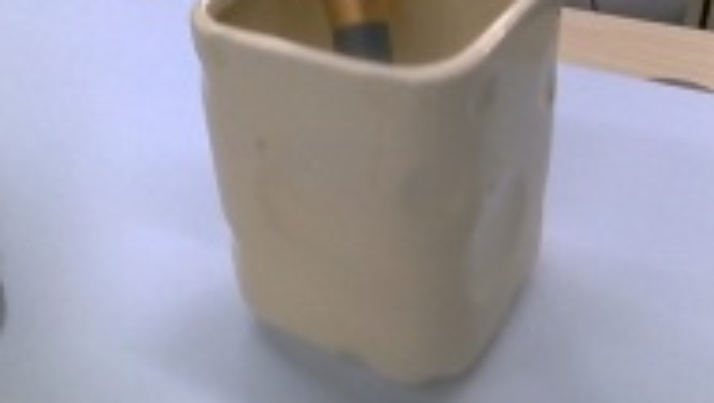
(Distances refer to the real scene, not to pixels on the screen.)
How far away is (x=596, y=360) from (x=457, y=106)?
0.358ft

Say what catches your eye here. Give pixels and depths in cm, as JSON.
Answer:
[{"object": "cream square ceramic cup", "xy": [383, 162], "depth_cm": 18.9}]

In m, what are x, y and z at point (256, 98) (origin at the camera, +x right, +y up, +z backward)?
(-0.025, 0.026, -0.199)

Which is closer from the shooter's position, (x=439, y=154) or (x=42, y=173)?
(x=439, y=154)

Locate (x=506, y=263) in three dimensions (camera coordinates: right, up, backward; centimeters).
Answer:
(4.2, -1.7, -23.9)

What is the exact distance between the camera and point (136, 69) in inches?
16.11

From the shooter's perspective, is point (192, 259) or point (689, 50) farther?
point (689, 50)

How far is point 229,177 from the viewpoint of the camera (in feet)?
0.733

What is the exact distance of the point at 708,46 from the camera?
43.5cm

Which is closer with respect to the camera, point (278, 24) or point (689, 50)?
point (278, 24)

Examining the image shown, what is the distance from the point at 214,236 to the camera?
304 millimetres

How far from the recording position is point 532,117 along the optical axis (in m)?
0.220

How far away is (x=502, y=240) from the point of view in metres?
0.229

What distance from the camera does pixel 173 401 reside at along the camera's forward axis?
246 mm

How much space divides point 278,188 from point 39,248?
13.6 cm

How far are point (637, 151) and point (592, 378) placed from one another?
0.120 metres

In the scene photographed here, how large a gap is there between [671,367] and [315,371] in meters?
0.104

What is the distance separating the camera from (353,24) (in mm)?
227
